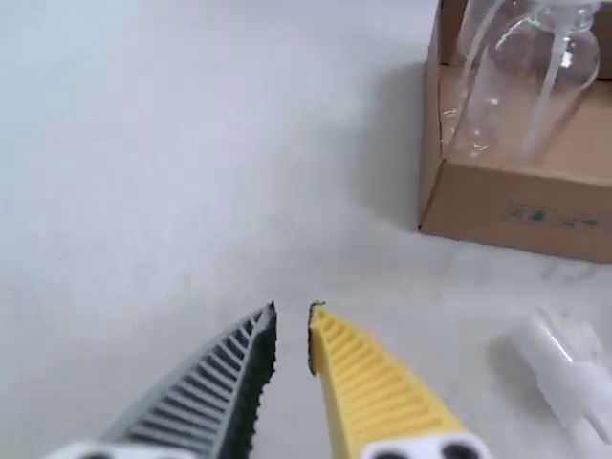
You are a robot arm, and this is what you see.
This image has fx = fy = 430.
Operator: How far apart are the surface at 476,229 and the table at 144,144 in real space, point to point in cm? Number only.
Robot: 18.6
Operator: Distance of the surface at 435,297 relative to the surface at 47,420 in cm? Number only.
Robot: 16.9
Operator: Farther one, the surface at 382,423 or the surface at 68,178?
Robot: surface at 68,178
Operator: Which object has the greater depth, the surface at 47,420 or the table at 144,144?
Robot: table at 144,144
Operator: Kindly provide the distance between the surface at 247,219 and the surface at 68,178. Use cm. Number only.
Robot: 10.1
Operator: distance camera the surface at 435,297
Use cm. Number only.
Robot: 20.0
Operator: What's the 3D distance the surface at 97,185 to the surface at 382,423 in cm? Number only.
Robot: 20.4
